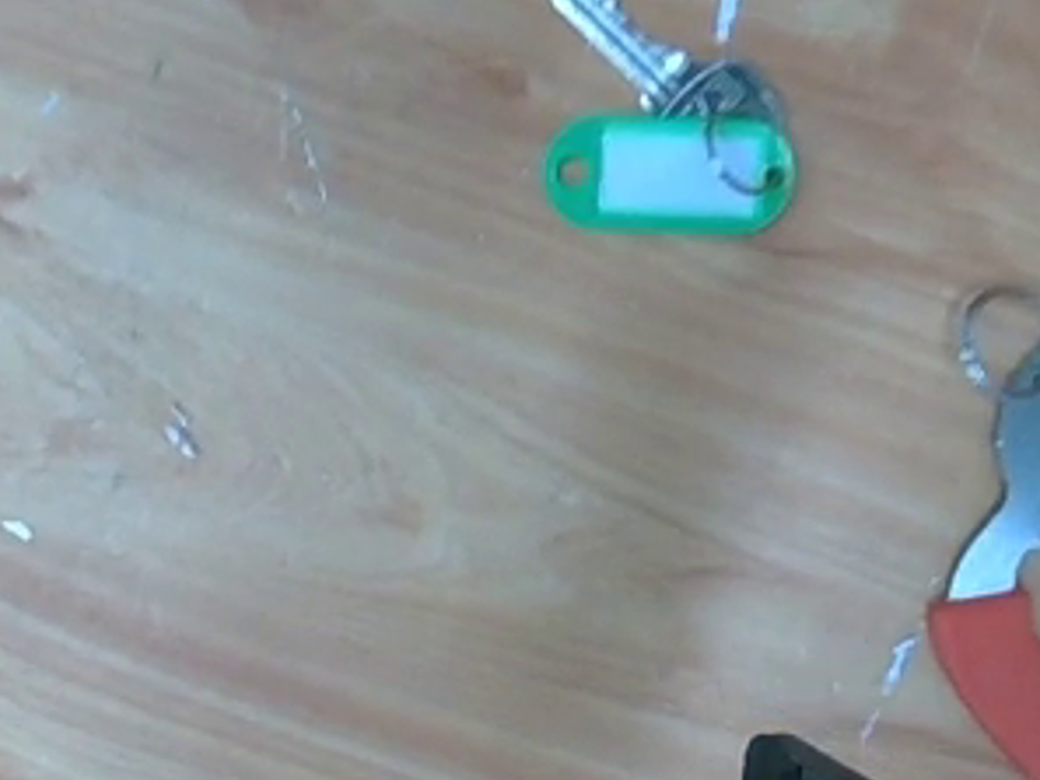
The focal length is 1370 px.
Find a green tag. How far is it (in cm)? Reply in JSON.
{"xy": [684, 176], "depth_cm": 26.7}
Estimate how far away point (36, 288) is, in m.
0.292
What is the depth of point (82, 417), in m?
0.296
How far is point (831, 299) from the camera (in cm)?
27.2
